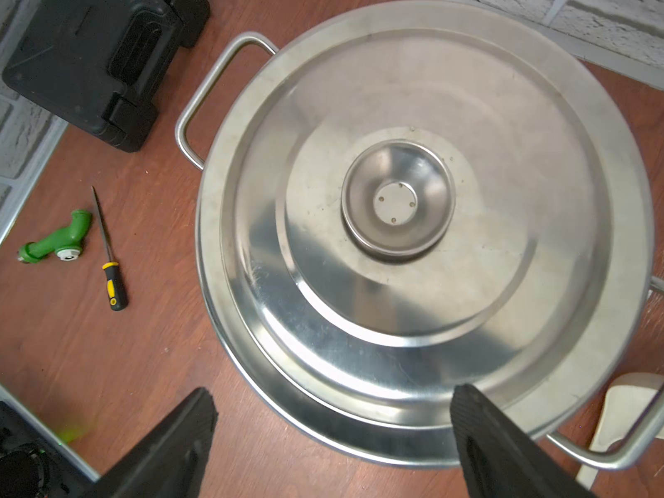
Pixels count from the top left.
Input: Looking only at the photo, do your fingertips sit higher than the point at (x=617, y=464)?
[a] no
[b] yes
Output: b
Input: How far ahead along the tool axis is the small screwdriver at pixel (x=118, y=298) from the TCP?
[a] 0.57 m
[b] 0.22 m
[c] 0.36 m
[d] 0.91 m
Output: b
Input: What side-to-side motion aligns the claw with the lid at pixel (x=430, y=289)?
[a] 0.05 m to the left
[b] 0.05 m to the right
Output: b
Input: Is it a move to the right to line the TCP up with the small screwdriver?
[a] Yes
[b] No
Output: b
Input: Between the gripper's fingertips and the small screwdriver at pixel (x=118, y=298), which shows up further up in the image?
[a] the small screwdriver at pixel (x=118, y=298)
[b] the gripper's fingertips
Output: a
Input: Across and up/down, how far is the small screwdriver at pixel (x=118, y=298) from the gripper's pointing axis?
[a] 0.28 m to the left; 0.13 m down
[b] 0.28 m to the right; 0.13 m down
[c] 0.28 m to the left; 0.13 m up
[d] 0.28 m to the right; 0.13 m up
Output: a
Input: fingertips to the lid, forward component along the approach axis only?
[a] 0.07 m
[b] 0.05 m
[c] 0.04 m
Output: a
